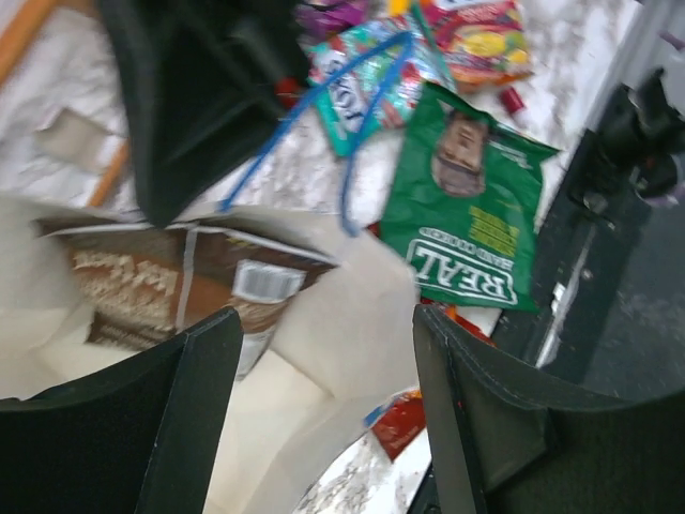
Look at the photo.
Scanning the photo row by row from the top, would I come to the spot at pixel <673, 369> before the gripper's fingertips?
No.
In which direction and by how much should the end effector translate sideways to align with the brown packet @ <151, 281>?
12.6 centimetres left or so.
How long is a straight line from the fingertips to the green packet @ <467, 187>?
It's 39.3 centimetres.
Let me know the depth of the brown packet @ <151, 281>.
28.8 centimetres from the camera.
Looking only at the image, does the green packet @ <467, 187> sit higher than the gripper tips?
Yes.
